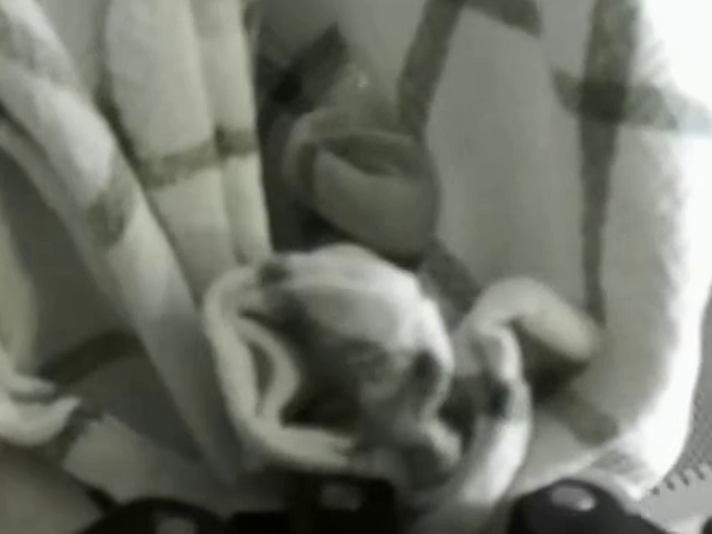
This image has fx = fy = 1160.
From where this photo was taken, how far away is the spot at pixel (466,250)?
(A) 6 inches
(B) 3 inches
A
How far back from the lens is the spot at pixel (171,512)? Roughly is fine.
5 inches.
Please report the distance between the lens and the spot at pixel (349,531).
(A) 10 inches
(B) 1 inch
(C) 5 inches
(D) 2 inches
C
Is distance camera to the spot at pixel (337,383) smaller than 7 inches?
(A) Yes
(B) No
A
